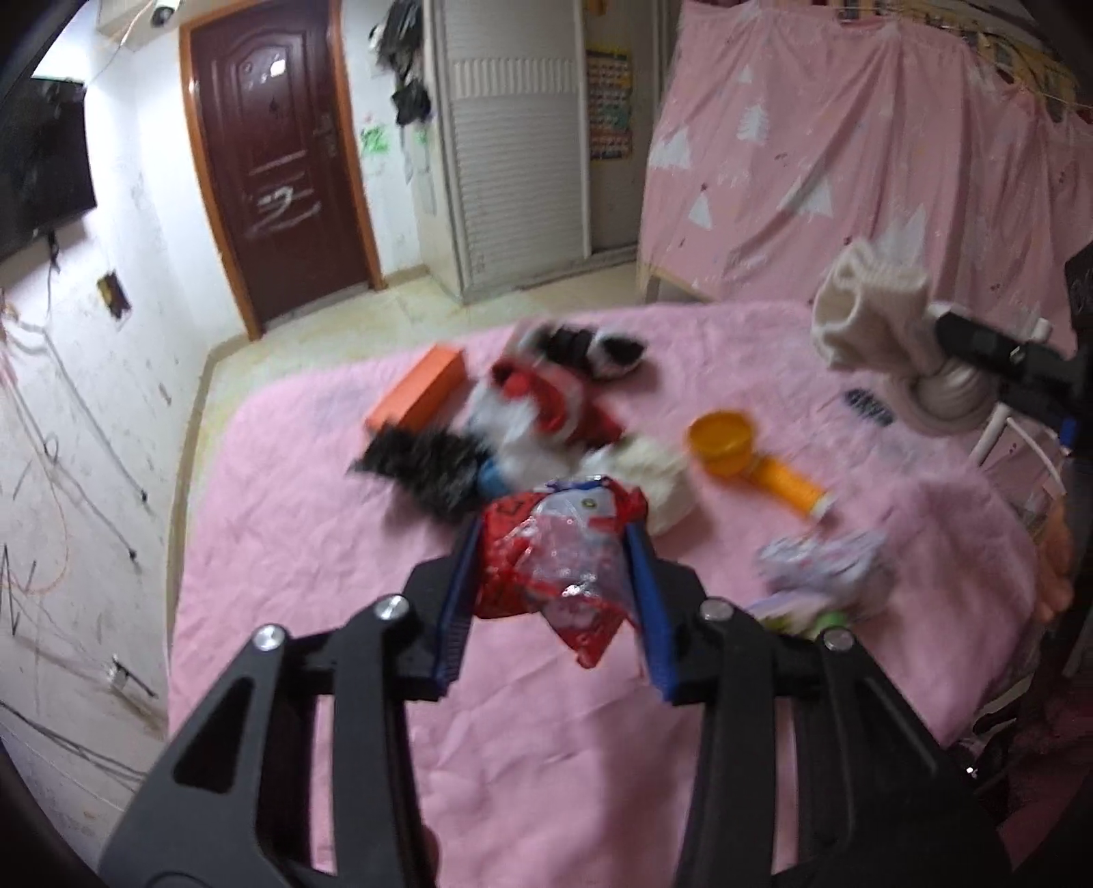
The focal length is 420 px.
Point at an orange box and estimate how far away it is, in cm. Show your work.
Location: (438, 374)
Edges: (403, 378), (437, 412)
Size in the image = √((437 - 403)² + (412 - 378)²) = 48 px
Real size ≈ 3.2 cm
Depth = focal length · real size / size in the image = 420 · 3.2 / 48 = 28.0 cm
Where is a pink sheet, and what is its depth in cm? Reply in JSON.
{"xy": [555, 772], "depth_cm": 12.3}
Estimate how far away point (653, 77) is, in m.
1.722
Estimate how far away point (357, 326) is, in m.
1.981
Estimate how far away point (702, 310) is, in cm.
36.3
